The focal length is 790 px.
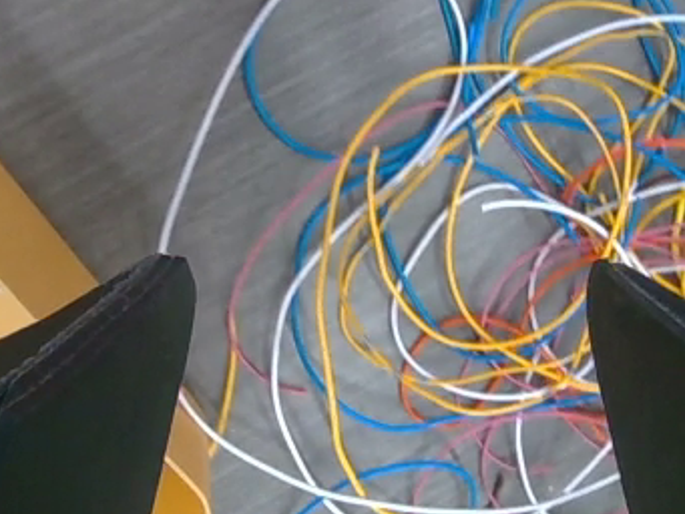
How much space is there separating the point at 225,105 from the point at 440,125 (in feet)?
0.225

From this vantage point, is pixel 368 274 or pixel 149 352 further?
pixel 368 274

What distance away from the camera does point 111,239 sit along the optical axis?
0.252 metres

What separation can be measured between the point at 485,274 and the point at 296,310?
0.066m

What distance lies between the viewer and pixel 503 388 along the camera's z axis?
0.282m

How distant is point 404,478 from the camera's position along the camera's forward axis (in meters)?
0.284

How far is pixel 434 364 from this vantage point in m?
0.276

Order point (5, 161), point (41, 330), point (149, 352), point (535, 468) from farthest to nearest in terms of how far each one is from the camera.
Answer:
point (535, 468) → point (5, 161) → point (149, 352) → point (41, 330)

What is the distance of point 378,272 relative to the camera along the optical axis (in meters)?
0.267

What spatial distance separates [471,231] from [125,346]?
17.2 cm

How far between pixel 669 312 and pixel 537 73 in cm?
15.9

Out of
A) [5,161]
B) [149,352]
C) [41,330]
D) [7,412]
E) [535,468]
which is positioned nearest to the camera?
[7,412]

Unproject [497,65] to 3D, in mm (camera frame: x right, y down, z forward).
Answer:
(50, -62, 247)

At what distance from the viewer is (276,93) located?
249 mm

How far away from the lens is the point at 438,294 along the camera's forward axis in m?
0.271

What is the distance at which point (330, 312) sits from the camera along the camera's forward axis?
26.7 centimetres

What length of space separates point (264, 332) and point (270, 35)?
96mm

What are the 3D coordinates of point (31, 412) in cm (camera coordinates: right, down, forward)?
(-3.2, 1.6, 8.7)

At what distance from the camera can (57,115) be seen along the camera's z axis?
0.241 m

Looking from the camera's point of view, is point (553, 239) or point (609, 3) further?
point (553, 239)

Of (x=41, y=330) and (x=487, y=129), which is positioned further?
(x=487, y=129)

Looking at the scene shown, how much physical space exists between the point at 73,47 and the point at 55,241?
58 mm

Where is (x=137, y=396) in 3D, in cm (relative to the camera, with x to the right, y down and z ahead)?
(-3.0, 2.0, 12.1)
